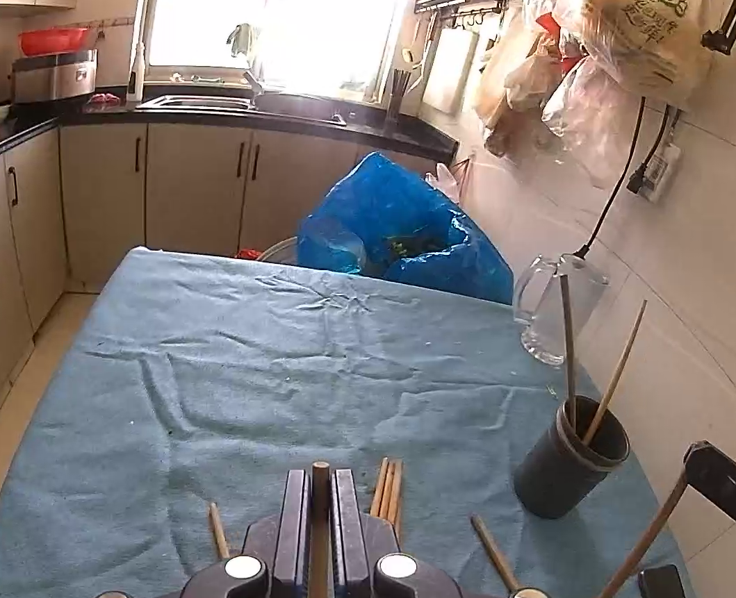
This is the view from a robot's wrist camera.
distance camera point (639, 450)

The depth of point (639, 450) is 58.4 centimeters.

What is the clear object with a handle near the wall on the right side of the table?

It is a clear mug or pitcher with a handle.

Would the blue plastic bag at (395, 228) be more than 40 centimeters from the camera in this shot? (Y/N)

Y

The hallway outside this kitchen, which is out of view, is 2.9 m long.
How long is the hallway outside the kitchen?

The hallway is 2.9 m long.

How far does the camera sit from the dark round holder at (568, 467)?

From the viewpoint of this photo, the dark round holder at (568, 467) is 32.5 centimeters away.

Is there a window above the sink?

Yes, there is.

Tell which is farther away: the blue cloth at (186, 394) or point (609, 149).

When the blue cloth at (186, 394) and point (609, 149) are compared by camera distance, the farther is point (609, 149).

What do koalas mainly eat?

Koalas mainly eat eucalyptus leaves.

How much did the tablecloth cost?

Can't tell from the photo.

